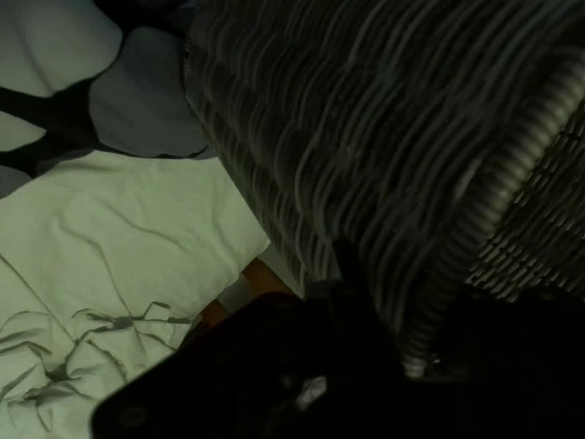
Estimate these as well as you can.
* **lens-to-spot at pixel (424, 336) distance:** 129 mm
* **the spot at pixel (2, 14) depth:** 263 mm
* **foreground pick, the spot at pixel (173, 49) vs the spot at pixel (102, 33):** The spot at pixel (102, 33)
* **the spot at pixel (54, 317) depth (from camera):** 528 mm
